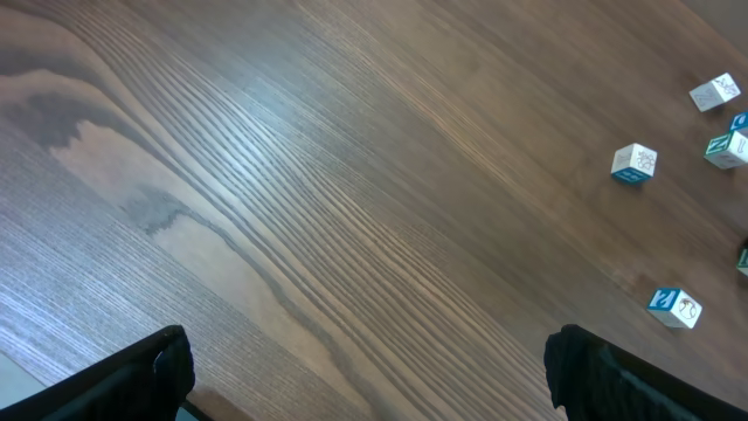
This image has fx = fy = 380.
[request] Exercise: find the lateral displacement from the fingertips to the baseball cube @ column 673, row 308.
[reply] Right 311 millimeters.
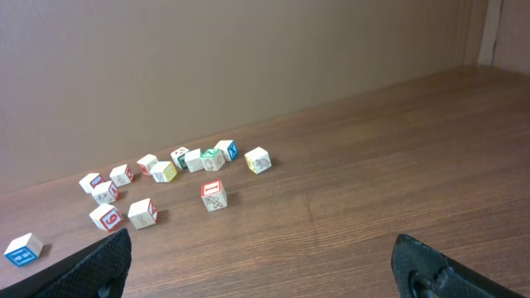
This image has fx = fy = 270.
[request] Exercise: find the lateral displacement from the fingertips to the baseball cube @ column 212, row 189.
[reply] Left 75 millimeters.
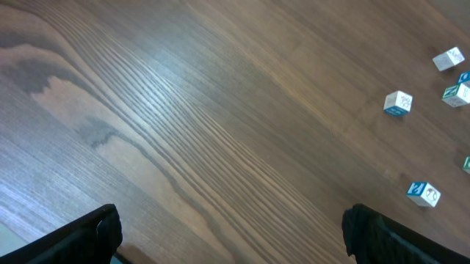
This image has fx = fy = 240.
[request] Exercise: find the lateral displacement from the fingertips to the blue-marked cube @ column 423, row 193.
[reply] Right 312 millimeters.
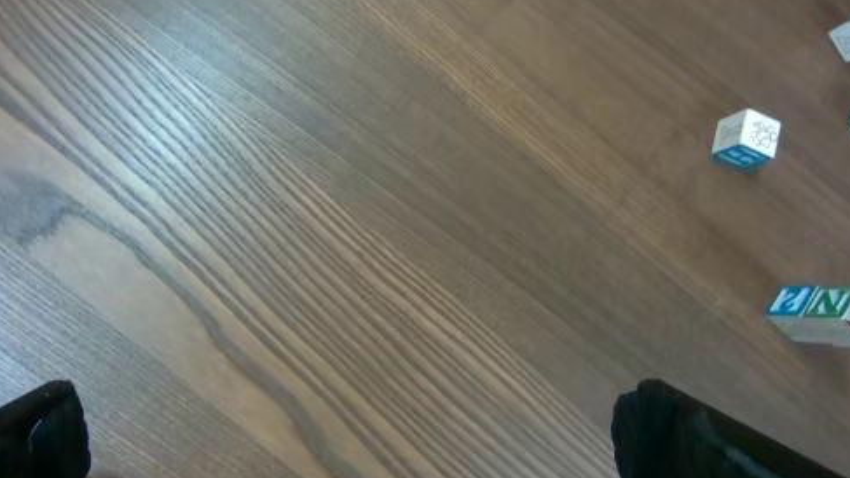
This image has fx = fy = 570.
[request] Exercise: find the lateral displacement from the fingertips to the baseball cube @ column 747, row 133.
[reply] Right 287 millimeters.
